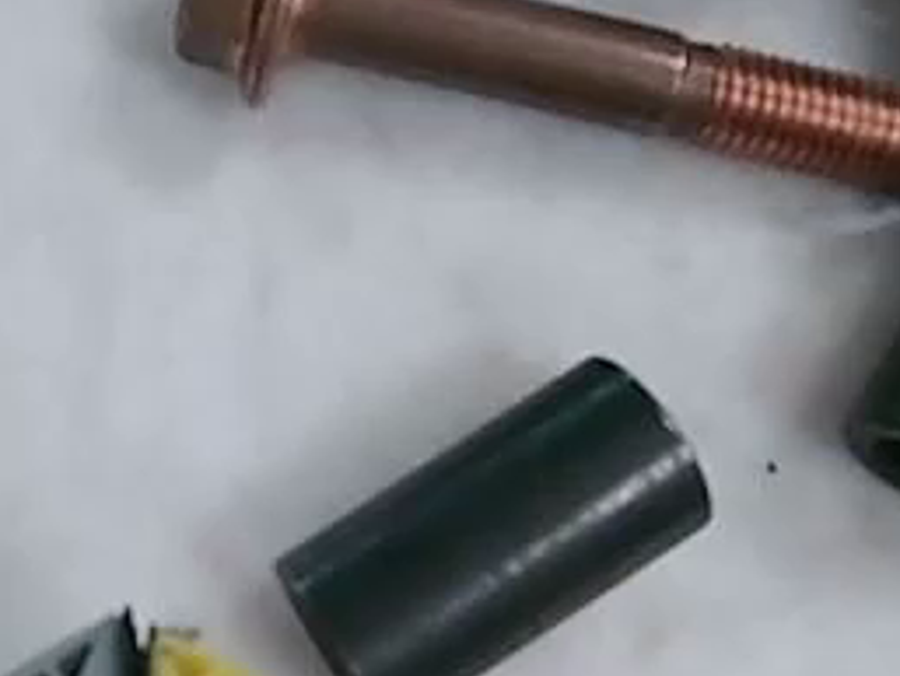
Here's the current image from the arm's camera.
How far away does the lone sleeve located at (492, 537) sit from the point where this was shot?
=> Roughly 14.0 centimeters from the viewpoint.
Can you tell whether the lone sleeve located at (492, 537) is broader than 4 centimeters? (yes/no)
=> No.
